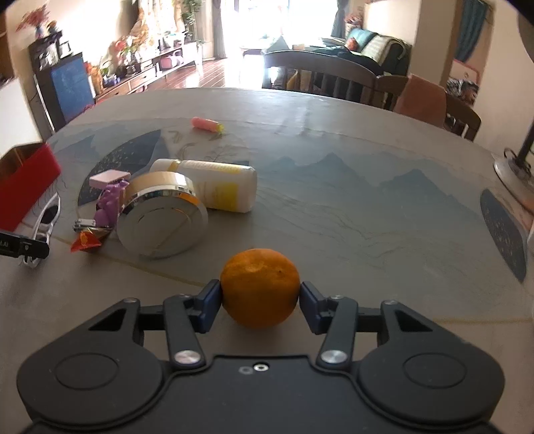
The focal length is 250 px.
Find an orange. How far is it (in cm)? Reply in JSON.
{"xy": [260, 282], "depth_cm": 12.4}
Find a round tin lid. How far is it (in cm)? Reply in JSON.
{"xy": [162, 219], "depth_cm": 19.3}
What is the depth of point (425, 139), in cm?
39.2
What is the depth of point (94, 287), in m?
0.19
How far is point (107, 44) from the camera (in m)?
1.90
